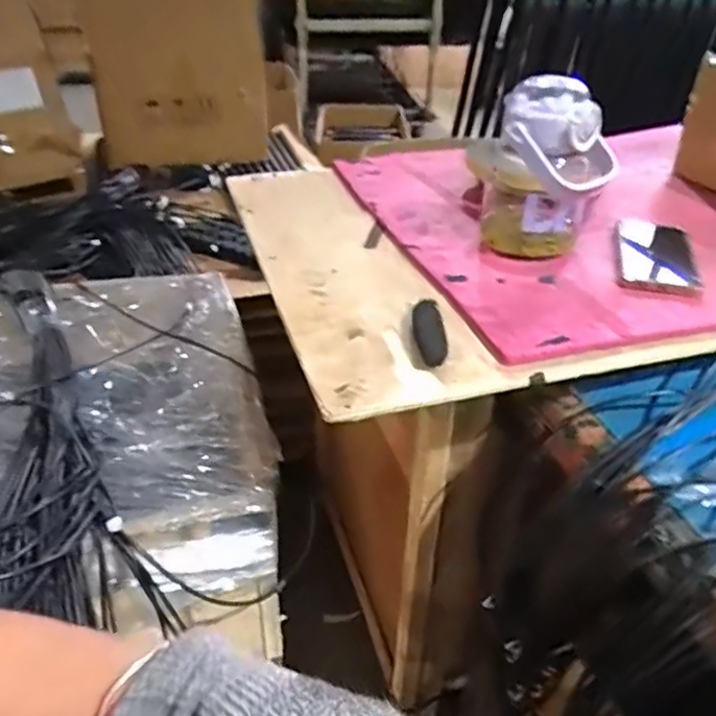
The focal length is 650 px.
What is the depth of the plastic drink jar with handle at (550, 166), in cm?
69.5
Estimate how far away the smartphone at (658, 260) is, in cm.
71.0
